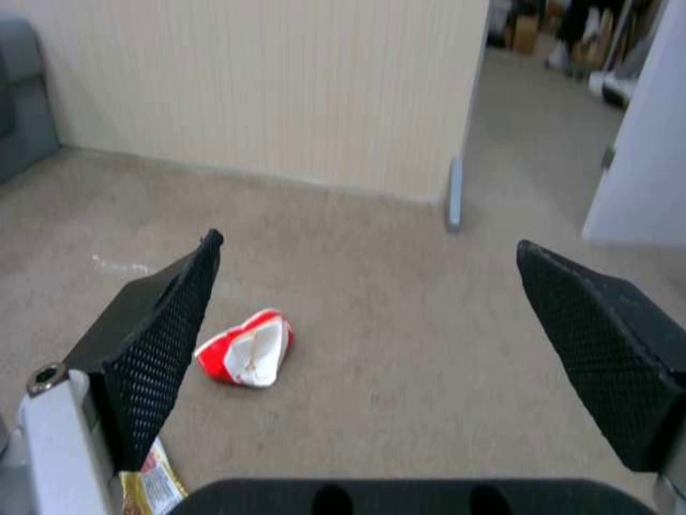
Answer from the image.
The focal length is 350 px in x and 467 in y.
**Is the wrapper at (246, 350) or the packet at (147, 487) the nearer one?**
The packet

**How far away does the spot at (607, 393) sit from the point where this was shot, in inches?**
Approximately 3.3 in

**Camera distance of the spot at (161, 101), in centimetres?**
Approximately 103.5 cm

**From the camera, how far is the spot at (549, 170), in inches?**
Approximately 53.4 in

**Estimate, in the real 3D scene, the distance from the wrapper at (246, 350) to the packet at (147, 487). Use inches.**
Approximately 7.4 in

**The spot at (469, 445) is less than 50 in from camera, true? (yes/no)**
Yes

